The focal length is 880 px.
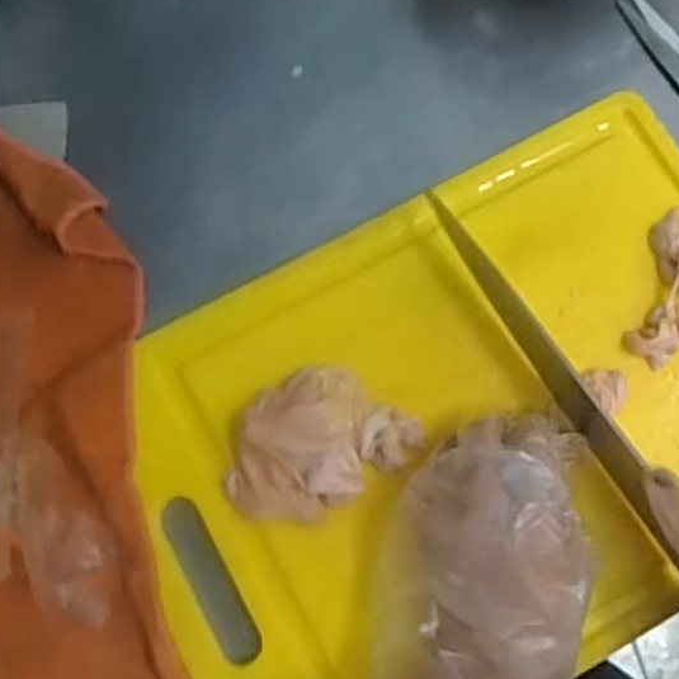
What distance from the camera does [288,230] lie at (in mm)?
474

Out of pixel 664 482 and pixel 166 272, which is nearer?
pixel 664 482

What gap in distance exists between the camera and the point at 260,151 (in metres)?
0.493

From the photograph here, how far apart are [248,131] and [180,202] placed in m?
0.057

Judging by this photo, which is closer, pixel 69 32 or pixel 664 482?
pixel 664 482

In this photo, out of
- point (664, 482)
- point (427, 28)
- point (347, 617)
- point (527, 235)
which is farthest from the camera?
point (427, 28)

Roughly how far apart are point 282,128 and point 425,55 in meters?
0.093

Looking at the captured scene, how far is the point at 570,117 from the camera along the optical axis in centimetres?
47.6

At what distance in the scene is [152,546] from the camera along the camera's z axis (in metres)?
0.426

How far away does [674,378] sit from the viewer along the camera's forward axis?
1.404 feet

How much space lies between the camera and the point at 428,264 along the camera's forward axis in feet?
1.475

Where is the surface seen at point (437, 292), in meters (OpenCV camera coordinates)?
(0.050, -0.024, 0.448)

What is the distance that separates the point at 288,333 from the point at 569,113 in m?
0.197

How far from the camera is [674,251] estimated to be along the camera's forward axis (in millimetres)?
435

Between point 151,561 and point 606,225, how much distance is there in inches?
11.26

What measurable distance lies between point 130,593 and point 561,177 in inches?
11.99

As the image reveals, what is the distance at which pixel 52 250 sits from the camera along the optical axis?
1.568 ft

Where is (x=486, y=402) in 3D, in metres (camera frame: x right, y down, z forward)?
(0.075, 0.032, 0.438)

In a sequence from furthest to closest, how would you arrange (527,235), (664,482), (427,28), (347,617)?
(427,28) → (527,235) → (347,617) → (664,482)

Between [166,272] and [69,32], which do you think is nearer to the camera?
[166,272]

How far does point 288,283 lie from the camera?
456 millimetres

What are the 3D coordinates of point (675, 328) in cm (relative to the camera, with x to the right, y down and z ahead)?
(16.9, -0.6, 43.0)

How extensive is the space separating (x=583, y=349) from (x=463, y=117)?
5.92 inches
